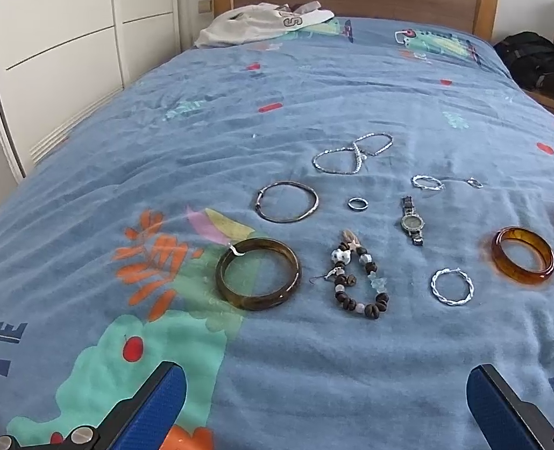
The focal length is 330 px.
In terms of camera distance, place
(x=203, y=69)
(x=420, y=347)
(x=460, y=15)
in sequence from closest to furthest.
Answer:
(x=420, y=347), (x=203, y=69), (x=460, y=15)

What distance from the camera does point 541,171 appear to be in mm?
414

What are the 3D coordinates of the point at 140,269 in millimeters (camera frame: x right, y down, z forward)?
(-136, 40, 306)

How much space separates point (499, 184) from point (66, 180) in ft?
2.149

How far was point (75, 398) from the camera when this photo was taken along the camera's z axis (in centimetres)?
20.8

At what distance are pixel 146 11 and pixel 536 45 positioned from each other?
204.8cm

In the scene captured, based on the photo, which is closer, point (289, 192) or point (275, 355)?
point (275, 355)

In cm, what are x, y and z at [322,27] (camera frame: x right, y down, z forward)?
(16.8, -89.1, 128.2)

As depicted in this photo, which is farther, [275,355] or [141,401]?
[275,355]

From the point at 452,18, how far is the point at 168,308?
1.939m

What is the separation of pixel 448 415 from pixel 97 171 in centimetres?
53.9

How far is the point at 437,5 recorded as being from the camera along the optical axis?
4.446 feet

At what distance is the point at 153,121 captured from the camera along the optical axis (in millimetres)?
603

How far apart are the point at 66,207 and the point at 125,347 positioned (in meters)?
0.269

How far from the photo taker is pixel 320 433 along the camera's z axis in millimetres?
180

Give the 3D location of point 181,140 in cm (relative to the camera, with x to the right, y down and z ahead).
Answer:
(-15.3, -13.5, 50.1)

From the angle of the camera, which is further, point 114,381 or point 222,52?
point 222,52

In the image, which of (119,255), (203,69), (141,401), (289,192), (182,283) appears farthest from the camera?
(203,69)

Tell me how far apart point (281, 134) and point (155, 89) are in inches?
20.30

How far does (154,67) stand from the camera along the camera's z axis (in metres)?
1.594

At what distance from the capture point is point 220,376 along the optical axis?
0.714 feet

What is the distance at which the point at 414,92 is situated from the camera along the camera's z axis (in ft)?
2.221

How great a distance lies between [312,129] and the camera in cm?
49.5
